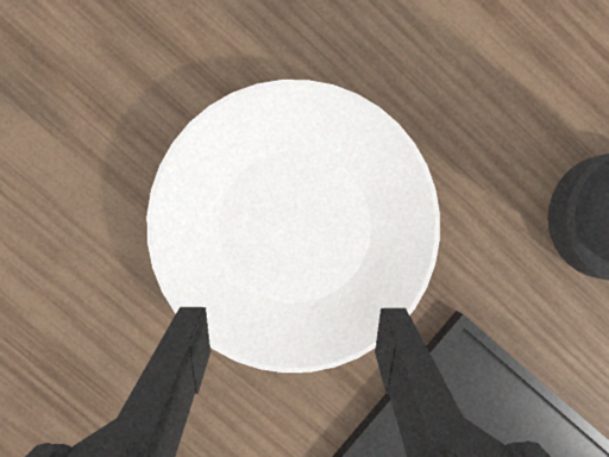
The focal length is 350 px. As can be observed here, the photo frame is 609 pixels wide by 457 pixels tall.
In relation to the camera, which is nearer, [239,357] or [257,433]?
[239,357]

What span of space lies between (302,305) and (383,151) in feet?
0.380

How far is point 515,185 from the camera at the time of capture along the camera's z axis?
25.2 cm

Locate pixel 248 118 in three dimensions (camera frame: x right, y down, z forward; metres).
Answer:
(-0.036, -0.070, 0.225)

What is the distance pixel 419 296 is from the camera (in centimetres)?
22.6

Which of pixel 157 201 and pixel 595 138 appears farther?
pixel 595 138

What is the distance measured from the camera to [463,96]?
0.248 meters

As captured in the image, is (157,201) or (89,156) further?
(89,156)

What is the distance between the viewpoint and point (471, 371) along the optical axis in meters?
0.251

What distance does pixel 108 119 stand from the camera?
0.778ft

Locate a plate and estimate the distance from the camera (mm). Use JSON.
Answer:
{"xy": [293, 224], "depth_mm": 241}

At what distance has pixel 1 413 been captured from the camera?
23.9 centimetres

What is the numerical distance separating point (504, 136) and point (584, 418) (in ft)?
0.702

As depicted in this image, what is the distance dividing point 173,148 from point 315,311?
13.9cm

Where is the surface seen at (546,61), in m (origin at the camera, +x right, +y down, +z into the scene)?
(0.171, -0.118, 0.250)

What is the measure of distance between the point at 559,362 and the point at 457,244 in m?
0.115

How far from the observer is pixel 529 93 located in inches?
9.85

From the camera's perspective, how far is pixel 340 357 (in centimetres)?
22.5
